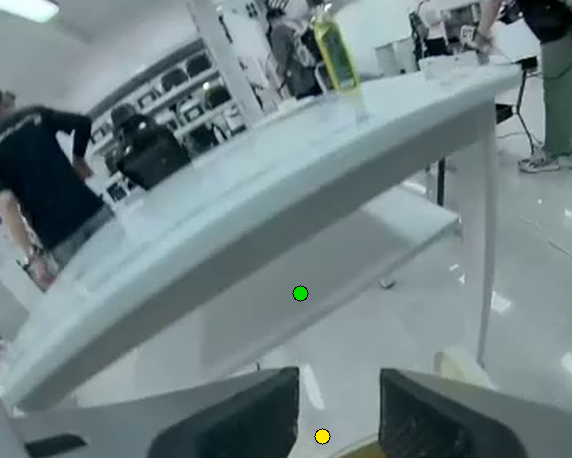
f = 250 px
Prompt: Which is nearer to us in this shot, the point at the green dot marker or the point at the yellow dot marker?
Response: point at the green dot marker

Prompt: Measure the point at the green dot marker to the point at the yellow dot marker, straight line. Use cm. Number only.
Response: 65.9

